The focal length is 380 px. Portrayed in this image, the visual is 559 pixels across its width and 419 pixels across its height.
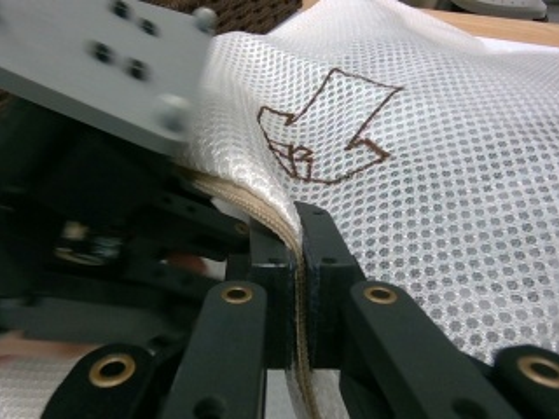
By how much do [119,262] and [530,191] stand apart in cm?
16.5

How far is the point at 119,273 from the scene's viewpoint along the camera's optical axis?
0.118 m

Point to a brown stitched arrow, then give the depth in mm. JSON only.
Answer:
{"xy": [331, 123], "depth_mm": 195}

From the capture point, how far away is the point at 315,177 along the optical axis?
182 mm

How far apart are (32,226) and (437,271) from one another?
5.49 inches

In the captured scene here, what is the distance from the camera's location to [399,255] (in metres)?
0.156

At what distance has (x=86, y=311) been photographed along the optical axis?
10.6 cm

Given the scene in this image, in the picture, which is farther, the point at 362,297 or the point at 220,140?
the point at 220,140

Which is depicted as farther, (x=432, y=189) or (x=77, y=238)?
(x=432, y=189)

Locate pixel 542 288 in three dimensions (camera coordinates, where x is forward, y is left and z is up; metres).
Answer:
(0.138, -0.092, -0.028)

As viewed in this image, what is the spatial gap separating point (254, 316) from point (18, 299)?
7.2cm

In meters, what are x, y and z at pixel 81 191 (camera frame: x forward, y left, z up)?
(0.104, 0.056, 0.005)

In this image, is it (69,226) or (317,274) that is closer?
(317,274)

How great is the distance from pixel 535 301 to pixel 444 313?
30mm

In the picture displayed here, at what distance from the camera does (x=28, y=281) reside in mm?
96

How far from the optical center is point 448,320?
0.137 m

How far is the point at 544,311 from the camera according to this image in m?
0.134

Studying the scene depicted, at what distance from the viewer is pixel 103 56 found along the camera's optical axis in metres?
0.087
